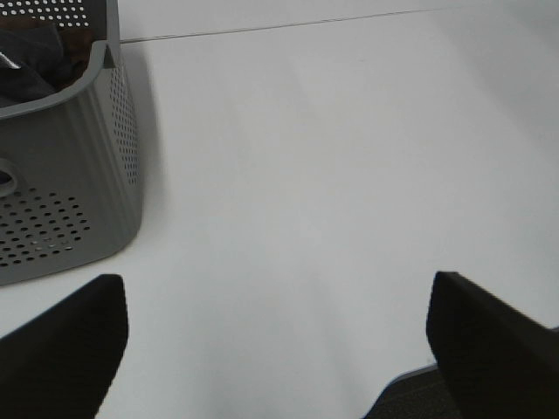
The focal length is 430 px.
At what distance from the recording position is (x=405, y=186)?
0.495m

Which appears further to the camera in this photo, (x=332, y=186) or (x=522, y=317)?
(x=332, y=186)

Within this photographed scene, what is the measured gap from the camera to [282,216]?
0.461 meters

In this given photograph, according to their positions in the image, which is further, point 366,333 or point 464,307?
point 366,333

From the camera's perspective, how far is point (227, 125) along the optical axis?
0.554 metres

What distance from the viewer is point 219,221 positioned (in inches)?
17.91

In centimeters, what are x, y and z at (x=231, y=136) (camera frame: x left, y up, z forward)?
(5.9, 6.7, 54.1)

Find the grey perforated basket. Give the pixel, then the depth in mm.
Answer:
(71, 167), 315 mm

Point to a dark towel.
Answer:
[34, 71]

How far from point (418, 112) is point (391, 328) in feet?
1.040

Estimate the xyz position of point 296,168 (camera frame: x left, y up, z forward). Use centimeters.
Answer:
(-2.2, 2.6, 50.9)

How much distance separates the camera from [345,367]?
36.1cm

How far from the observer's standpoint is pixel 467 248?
44.2cm

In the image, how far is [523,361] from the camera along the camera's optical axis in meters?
0.080

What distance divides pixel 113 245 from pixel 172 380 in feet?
0.445

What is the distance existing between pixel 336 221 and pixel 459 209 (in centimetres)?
13.8

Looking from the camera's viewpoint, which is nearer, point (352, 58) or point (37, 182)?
point (37, 182)

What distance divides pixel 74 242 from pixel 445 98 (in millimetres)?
502

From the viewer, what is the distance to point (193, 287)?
404 millimetres
